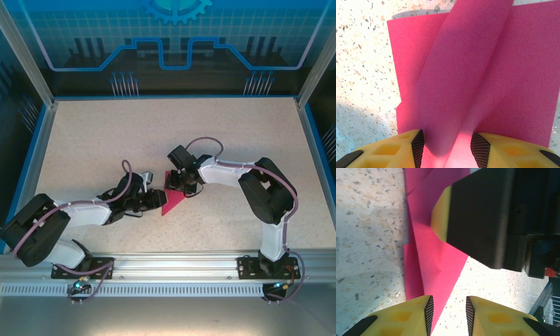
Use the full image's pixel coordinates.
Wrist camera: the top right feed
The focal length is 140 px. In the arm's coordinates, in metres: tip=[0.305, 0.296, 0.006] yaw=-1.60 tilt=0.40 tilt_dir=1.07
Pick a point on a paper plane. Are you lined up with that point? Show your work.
Paper plane: at (476, 70)
Going straight down, the gripper lands at: (450, 136)
Offset right in the picture ≈ 0.016 m
Offset up in the picture ≈ 0.046 m
Picture right, in the arm's axes = (cos(yaw), sin(yaw)) = (cos(-1.60), sin(-1.60)) = (-0.029, -1.000)
Picture up, in the arm's axes = (-sin(yaw), cos(yaw)) = (1.000, -0.029)
Move = offset right × picture right + offset up × picture up = 0.016 × (-0.029, -1.000) + 0.046 × (1.000, -0.029) = (0.046, -0.017) m
Target = tip + move = (0.305, 0.296) + (0.046, -0.017) = (0.351, 0.279) m
Distance to move = √(0.046² + (-0.017)²) = 0.049 m
Lined up (within 0.02 m)? 0.049 ≥ 0.02, so no
